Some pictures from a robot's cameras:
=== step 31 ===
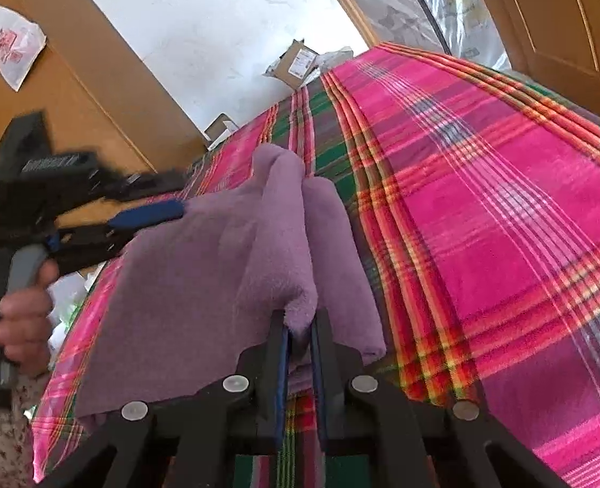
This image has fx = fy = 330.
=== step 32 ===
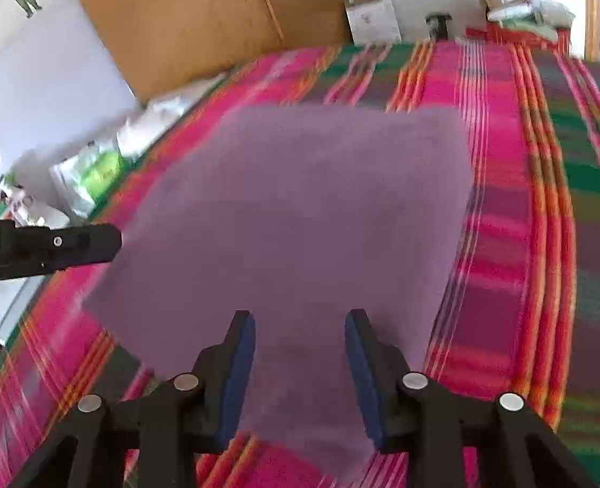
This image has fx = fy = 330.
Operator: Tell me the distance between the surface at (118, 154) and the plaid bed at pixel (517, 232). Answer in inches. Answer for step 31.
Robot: 50.7 in
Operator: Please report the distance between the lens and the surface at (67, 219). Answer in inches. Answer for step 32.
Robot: 26.9 in
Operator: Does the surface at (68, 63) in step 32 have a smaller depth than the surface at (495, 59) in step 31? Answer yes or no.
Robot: yes
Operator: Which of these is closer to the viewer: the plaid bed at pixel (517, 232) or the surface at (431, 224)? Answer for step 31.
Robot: the plaid bed at pixel (517, 232)
